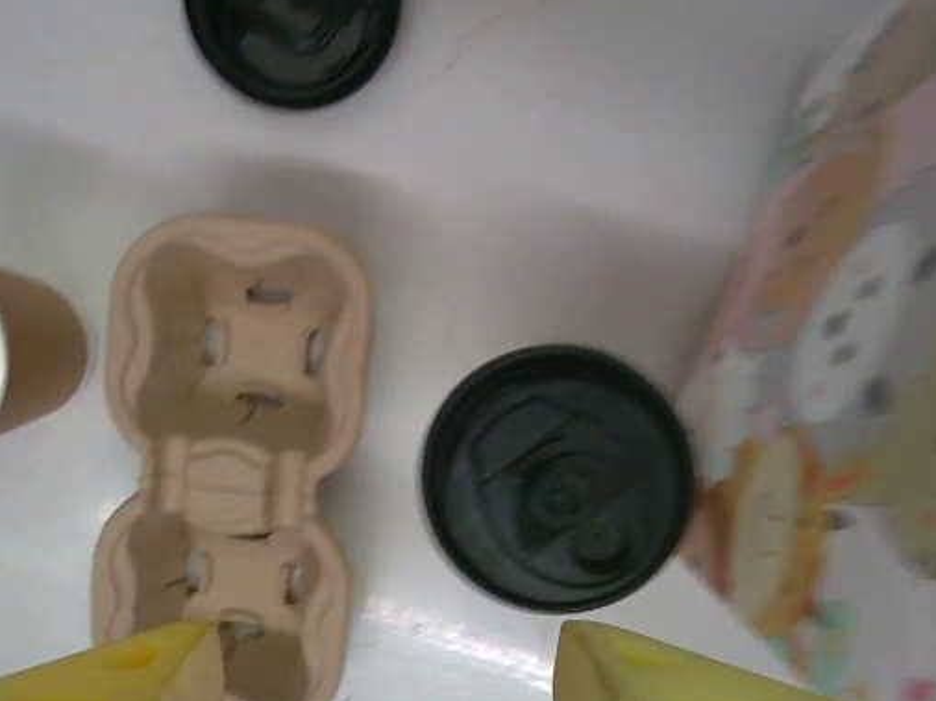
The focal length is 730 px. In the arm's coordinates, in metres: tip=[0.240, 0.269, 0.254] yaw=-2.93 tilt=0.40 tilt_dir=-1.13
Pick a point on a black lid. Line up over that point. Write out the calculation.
Black lid: pixel (557, 459)
Going straight down, the gripper lands at: (429, 469)
Error right in the image ≈ 0.039 m
Error up in the image ≈ 0.006 m
Image right, in the arm's axes = (cos(yaw), sin(yaw)) = (cos(-2.93), sin(-2.93)) = (-0.978, -0.210)
Image up, in the arm's axes = (-sin(yaw), cos(yaw)) = (0.210, -0.978)
Move = error right · image right + error up · image up = 0.039 · (-0.978, -0.210) + 0.006 · (0.210, -0.978) = (-0.037, -0.014) m
New position = tip + move = (0.240, 0.269) + (-0.037, -0.014) = (0.203, 0.255) m
Distance to move = √((-0.037)² + (-0.014)²) = 0.040 m
Lined up before moving (within 0.02 m)? 0.040 ≥ 0.02, so no
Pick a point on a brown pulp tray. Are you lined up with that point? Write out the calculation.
Brown pulp tray: pixel (241, 317)
Going straight down, the gripper lands at: (429, 469)
Error right in the image ≈ -0.088 m
Error up in the image ≈ 0.053 m
Image right, in the arm's axes = (cos(yaw), sin(yaw)) = (cos(-2.93), sin(-2.93)) = (-0.978, -0.210)
Image up, in the arm's axes = (-sin(yaw), cos(yaw)) = (0.210, -0.978)
Move = error right · image right + error up · image up = -0.088 · (-0.978, -0.210) + 0.053 · (0.210, -0.978) = (0.097, -0.033) m
New position = tip + move = (0.240, 0.269) + (0.097, -0.033) = (0.337, 0.236) m
Distance to move = √(0.097² + (-0.033)²) = 0.102 m
Lined up (within 0.02 m)? 0.102 ≥ 0.02, so no
